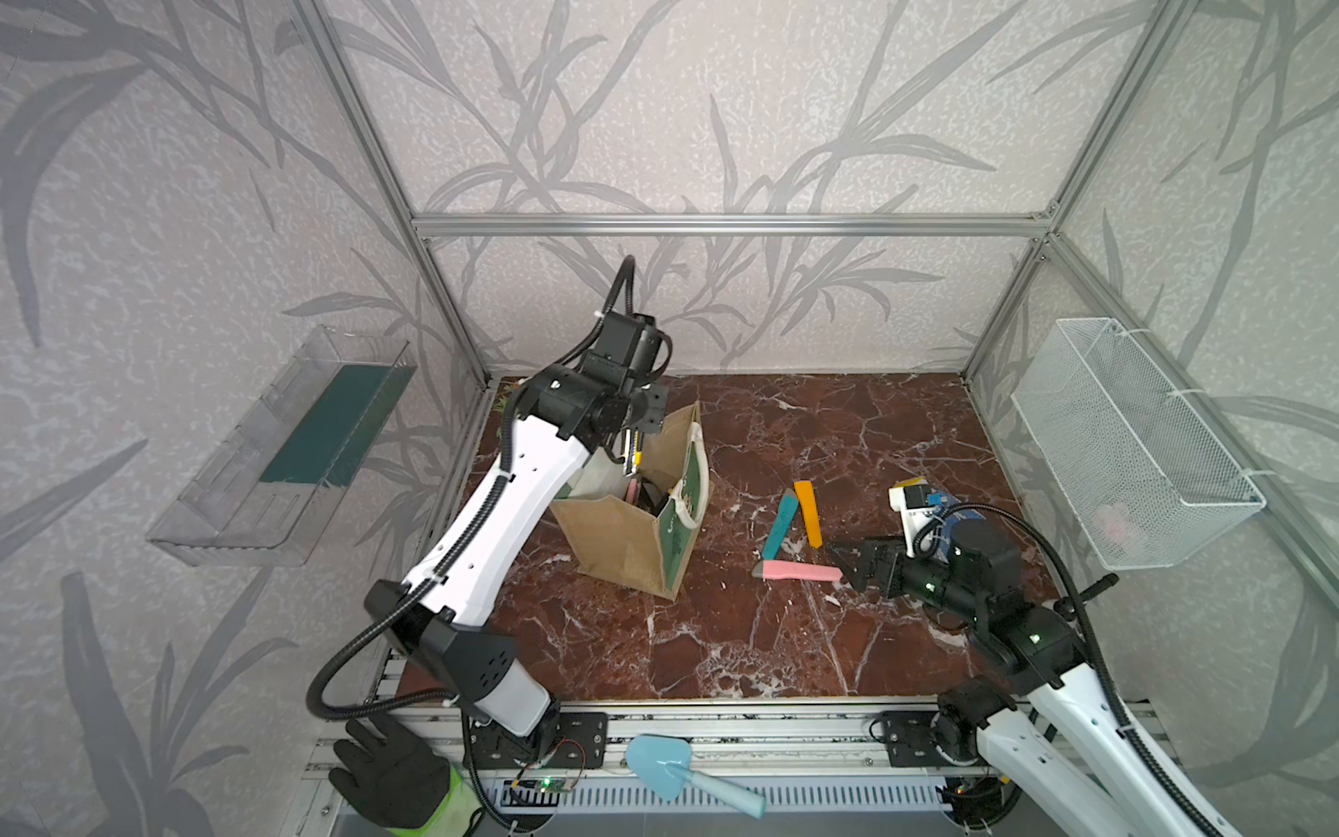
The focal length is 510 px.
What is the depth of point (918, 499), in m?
0.657
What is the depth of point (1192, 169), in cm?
71.2
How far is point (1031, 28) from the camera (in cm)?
75.2
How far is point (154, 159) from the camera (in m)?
0.534
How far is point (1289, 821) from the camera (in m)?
0.601
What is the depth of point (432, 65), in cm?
77.6
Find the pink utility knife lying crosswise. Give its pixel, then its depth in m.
(764, 568), 0.907 m
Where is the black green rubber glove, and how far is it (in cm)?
(459, 809), 69.6 cm
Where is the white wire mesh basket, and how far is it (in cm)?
(1168, 497), 60.8 cm
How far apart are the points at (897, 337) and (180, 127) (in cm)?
122.0
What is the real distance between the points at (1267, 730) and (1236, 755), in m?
0.064
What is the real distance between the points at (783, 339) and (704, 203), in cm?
38.0
